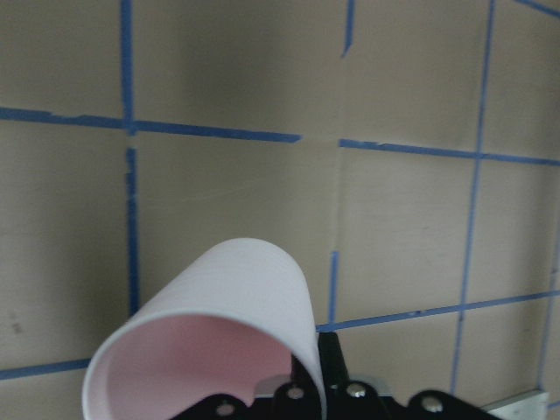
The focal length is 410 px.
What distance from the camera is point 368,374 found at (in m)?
0.575

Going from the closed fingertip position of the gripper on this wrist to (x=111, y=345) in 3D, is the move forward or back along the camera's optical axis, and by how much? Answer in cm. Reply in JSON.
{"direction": "back", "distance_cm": 2.4}

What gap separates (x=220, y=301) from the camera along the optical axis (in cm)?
12.4

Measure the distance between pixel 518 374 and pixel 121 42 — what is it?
2.729ft

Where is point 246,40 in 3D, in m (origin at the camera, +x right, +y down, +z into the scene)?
(-0.038, -0.178, 0.421)

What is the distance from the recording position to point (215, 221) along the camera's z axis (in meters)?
0.436

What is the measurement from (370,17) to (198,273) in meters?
0.443

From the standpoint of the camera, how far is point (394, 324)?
584 mm

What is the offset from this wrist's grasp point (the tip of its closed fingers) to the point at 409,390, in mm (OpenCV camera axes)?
(183, 217, 462)

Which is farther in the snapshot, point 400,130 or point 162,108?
point 400,130

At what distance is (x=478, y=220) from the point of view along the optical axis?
2.062ft

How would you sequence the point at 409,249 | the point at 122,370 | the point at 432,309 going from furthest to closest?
the point at 432,309
the point at 409,249
the point at 122,370

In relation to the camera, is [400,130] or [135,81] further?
[400,130]

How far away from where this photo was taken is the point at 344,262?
0.524m

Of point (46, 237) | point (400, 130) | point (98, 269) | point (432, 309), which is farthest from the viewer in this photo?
point (432, 309)

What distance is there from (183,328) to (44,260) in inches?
10.12

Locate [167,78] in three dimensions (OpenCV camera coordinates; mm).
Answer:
(-111, -129, 392)

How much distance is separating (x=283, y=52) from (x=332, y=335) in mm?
362

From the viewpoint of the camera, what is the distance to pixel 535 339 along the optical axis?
756mm

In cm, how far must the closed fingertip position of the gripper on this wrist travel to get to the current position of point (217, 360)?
5.0

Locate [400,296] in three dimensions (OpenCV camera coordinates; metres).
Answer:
(0.168, 0.120, 0.579)

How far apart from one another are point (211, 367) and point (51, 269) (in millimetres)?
264

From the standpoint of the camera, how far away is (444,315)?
0.630 m

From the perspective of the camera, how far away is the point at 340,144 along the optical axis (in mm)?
492

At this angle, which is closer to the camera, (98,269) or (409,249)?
(98,269)

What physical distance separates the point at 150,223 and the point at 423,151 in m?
0.370

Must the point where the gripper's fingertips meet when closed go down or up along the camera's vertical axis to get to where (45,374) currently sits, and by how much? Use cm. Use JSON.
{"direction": "down", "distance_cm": 9.8}
